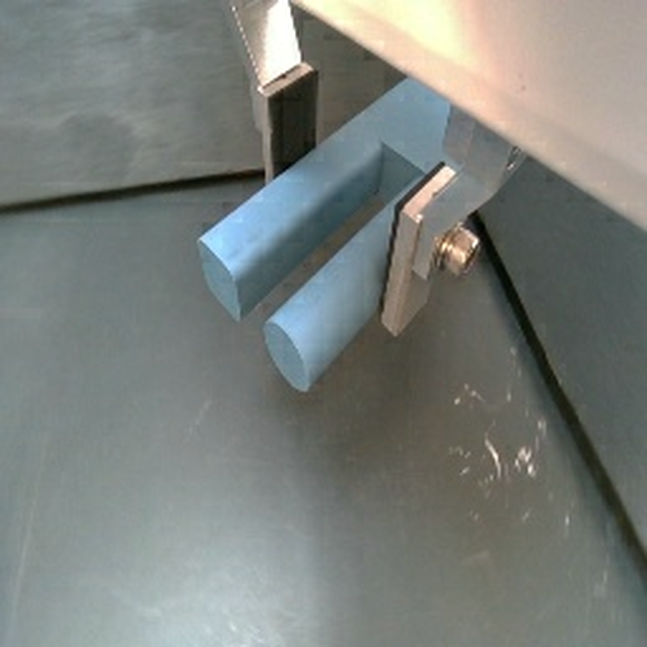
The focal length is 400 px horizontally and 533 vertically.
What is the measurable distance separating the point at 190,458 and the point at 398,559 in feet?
0.322

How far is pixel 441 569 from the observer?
0.530ft

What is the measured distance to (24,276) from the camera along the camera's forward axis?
0.775 ft

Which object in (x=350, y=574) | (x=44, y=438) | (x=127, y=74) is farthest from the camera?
(x=127, y=74)

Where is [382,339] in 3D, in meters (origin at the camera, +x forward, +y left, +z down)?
(0.216, -0.036, 0.006)

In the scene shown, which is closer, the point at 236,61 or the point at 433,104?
the point at 433,104

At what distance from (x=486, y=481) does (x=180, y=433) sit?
0.144 metres

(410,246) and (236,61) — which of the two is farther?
(236,61)

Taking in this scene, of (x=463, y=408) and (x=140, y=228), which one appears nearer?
(x=463, y=408)

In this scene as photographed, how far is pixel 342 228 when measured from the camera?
258 mm

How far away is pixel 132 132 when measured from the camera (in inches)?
10.21

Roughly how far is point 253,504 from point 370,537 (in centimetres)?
5.1

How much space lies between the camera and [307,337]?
0.119 metres

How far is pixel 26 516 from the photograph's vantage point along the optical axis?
0.559 ft

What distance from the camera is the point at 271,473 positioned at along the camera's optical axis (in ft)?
0.591

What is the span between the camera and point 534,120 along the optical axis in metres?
0.061

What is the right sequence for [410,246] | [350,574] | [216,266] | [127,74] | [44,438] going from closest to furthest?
1. [410,246]
2. [216,266]
3. [350,574]
4. [44,438]
5. [127,74]

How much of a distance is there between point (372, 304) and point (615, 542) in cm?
13.5

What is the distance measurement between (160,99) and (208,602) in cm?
22.8

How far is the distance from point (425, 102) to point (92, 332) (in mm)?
194

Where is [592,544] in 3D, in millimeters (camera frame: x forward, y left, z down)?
(166, -117, 70)

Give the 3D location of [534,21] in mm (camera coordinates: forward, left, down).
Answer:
(56, -31, -33)

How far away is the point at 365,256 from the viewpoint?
134 mm
